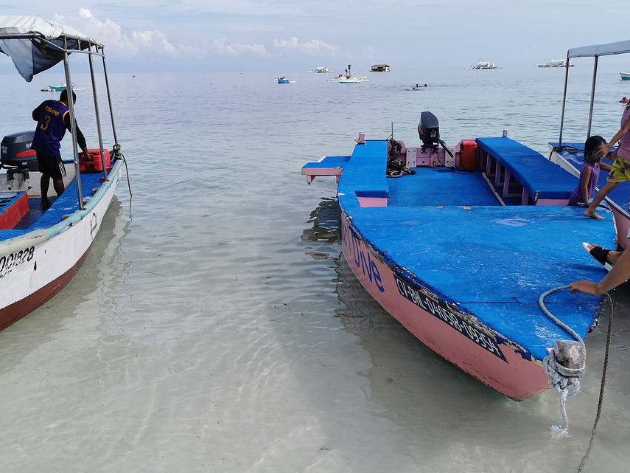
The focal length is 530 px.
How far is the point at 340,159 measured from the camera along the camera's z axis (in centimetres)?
933

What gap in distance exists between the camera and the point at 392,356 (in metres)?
4.77

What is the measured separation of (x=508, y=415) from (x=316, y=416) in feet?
4.61

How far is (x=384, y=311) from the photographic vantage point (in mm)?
5662

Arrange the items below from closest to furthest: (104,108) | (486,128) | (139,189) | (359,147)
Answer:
1. (359,147)
2. (139,189)
3. (486,128)
4. (104,108)

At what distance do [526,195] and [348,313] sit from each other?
11.4 feet

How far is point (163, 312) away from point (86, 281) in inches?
61.9

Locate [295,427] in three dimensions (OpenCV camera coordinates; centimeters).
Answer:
(-14, 142, 388)

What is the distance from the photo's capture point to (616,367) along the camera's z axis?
4.56 m

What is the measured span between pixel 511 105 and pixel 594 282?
118 ft

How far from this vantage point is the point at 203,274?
6770 mm

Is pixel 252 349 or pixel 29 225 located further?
pixel 29 225

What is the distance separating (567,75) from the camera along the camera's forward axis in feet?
32.6

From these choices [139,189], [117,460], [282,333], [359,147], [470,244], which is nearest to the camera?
[117,460]

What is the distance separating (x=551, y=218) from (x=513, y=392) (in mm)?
2338

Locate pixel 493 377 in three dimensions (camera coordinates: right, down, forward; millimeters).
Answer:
(1172, 929, 3520)

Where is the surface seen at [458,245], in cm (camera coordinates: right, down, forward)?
(118, 8, 445)

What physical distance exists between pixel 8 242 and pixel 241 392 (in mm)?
2455

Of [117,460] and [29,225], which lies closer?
[117,460]

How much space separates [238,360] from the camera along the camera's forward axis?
478 centimetres

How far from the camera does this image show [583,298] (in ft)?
11.4

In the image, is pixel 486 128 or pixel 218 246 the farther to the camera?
pixel 486 128

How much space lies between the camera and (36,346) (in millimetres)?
4935
